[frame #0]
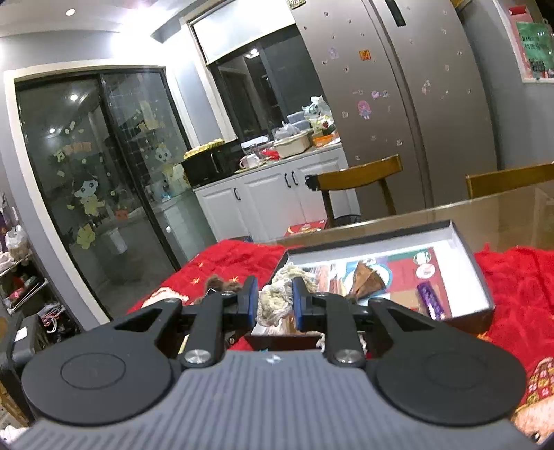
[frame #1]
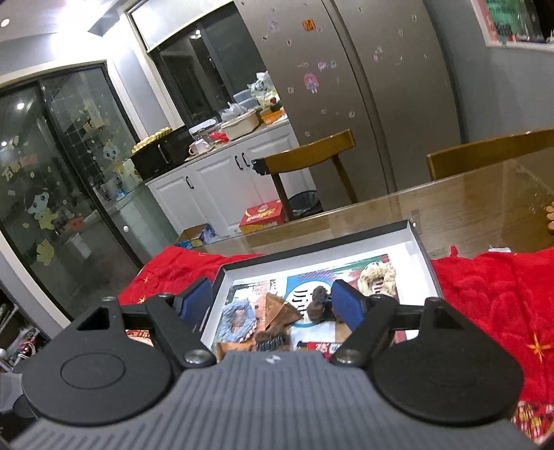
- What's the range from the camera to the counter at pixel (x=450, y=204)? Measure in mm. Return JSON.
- {"estimate_mm": 397}
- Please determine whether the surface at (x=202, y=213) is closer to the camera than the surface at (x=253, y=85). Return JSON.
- {"estimate": false}
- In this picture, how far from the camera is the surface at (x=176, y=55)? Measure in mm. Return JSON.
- {"estimate_mm": 1878}
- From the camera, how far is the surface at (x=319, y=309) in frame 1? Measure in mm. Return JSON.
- {"estimate_mm": 295}
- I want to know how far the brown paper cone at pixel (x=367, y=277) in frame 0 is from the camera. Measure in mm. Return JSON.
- {"estimate_mm": 340}
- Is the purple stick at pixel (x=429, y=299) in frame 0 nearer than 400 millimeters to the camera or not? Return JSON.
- {"estimate": true}
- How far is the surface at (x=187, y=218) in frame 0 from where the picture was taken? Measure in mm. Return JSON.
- {"estimate_mm": 2371}
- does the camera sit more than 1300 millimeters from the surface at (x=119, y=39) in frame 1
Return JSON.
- {"estimate": true}
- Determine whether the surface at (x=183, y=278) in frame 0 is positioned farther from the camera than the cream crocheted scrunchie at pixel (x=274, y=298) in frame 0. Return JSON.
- {"estimate": true}
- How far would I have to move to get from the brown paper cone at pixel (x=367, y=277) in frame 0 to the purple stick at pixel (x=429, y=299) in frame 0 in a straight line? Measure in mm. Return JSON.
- {"estimate_mm": 96}
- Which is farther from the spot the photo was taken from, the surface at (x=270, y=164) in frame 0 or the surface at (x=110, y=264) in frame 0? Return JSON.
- {"estimate": "surface at (x=270, y=164) in frame 0"}
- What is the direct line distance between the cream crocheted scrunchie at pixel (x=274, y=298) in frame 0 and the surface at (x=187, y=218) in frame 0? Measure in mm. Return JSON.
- {"estimate_mm": 2381}
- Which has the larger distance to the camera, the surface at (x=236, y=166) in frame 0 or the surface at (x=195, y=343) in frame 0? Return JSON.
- {"estimate": "surface at (x=236, y=166) in frame 0"}
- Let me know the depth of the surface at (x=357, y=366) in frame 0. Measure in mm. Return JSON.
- {"estimate_mm": 53}
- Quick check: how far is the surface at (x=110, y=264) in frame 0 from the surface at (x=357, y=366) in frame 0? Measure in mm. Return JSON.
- {"estimate_mm": 1893}
